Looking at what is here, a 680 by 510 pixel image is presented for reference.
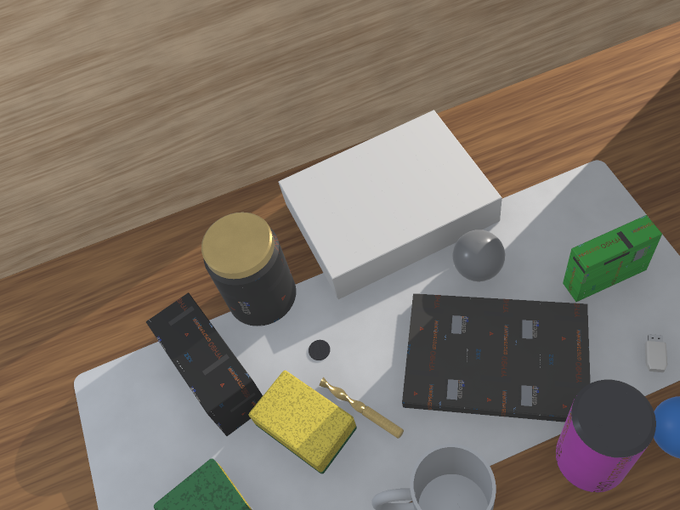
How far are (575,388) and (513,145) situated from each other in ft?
1.071

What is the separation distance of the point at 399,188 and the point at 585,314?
0.246 m

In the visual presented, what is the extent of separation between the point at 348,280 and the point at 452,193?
155 mm

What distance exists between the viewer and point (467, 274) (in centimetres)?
78.0

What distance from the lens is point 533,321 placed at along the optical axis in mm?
758

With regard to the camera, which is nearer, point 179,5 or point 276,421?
point 276,421

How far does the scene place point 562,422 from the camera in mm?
714

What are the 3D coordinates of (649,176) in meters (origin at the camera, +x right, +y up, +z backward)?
(0.364, 0.092, -0.851)

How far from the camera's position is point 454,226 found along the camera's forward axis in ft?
2.651

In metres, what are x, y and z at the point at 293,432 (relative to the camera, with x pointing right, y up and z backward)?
(-0.046, -0.175, -0.713)

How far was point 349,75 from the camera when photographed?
104.9cm

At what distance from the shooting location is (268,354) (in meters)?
0.797

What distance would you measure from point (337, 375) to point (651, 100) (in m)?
0.527

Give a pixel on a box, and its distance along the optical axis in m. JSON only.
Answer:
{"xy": [611, 257], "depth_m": 0.722}

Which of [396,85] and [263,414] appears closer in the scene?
[263,414]

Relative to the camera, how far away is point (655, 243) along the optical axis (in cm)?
73.8

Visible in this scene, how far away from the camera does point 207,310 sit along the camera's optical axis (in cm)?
83.8

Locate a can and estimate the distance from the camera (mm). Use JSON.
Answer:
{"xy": [604, 434], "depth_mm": 583}
